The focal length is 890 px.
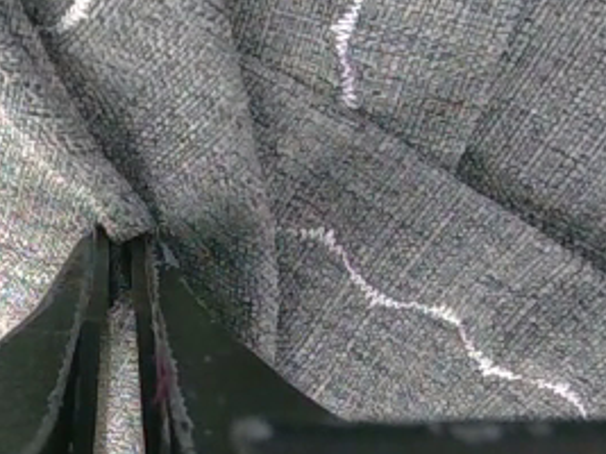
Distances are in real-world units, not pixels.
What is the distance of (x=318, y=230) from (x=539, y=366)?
4.0 cm

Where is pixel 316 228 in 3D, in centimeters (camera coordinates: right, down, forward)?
(0.2, 0.0, 14.8)

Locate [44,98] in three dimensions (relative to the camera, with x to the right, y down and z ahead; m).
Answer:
(-0.038, -0.019, 0.126)

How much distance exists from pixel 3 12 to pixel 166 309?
0.051 metres

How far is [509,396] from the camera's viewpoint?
6.07 inches

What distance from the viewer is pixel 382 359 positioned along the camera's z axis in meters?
0.155

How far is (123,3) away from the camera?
12.7 centimetres

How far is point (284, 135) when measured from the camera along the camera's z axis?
14.4cm

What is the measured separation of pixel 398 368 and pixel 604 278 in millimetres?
35

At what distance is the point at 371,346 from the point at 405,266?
1.5 centimetres

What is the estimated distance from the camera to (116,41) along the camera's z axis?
13.0 cm

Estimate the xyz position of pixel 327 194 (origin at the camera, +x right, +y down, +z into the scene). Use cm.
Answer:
(0.4, -0.5, 14.7)

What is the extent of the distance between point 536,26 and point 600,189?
28 millimetres

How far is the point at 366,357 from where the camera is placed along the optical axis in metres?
0.155

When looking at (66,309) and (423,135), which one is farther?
(423,135)

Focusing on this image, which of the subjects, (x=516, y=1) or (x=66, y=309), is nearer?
(x=66, y=309)

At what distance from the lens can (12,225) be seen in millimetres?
145

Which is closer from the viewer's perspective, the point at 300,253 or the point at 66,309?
the point at 66,309

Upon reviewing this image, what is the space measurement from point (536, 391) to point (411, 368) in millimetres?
19

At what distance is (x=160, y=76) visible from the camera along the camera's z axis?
0.133 meters

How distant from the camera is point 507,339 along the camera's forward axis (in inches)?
5.93
